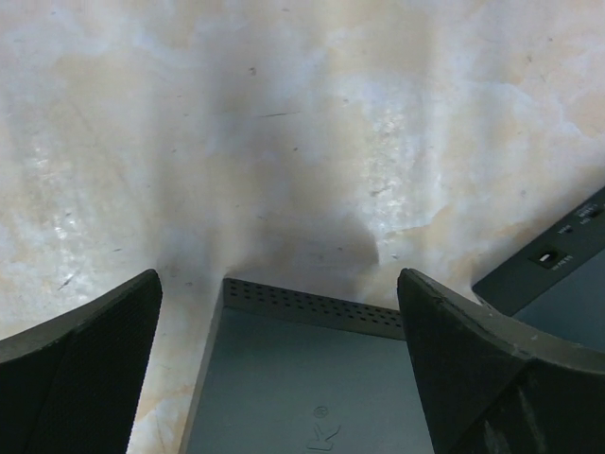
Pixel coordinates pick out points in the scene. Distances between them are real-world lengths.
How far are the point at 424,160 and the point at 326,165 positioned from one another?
3.8 cm

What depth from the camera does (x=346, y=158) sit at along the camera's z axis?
0.15m

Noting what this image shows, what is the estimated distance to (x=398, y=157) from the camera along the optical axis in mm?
154

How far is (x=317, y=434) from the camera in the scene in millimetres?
154

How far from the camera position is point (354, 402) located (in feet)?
0.50

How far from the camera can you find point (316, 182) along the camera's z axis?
15.1 centimetres

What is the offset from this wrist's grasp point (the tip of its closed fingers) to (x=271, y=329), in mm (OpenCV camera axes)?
(-2, 16, -7)

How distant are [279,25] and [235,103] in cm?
2.9

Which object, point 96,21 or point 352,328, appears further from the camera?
point 352,328

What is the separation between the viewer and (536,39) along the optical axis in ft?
0.49

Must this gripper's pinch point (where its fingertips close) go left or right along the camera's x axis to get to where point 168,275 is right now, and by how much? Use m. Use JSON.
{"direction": "left", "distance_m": 0.042}

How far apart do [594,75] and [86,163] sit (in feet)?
0.61

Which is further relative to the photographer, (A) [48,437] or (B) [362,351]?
(B) [362,351]

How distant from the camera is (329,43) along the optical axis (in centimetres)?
13.7

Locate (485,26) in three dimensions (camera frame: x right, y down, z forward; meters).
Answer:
(0.064, -0.070, 0.145)

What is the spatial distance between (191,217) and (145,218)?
16mm

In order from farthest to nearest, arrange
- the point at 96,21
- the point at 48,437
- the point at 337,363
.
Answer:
the point at 337,363 > the point at 96,21 > the point at 48,437

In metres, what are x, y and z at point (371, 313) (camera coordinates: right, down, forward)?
(0.027, 0.034, 0.164)

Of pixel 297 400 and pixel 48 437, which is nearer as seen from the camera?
pixel 48 437

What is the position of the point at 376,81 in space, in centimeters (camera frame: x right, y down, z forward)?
(2.6, -5.1, 14.4)

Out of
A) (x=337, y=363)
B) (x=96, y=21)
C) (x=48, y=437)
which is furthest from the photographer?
(x=337, y=363)

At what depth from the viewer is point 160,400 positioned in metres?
0.17

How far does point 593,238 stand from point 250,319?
5.13 inches

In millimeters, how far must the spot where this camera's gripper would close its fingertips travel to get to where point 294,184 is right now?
35

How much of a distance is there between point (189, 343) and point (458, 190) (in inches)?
4.82

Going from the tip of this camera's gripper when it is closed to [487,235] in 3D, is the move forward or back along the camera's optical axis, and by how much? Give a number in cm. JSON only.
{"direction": "forward", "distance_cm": 2.2}

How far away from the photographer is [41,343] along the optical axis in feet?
0.25
